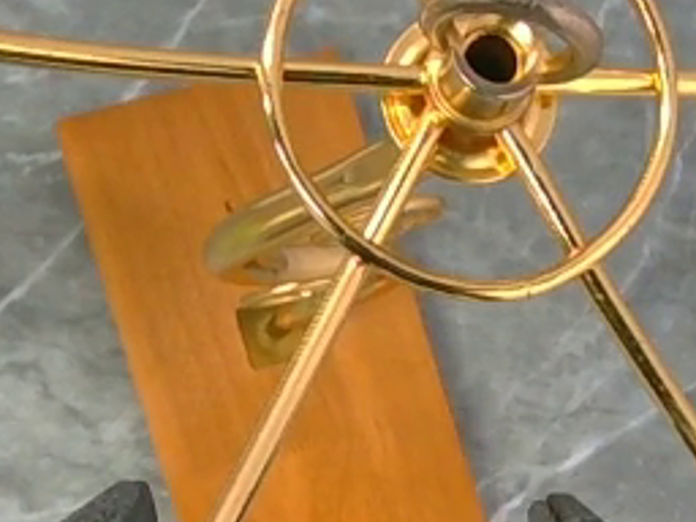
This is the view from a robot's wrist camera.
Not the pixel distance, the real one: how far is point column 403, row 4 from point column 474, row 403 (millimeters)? 179mm
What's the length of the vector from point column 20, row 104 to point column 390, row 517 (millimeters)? 230mm
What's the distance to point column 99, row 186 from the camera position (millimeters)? 436mm
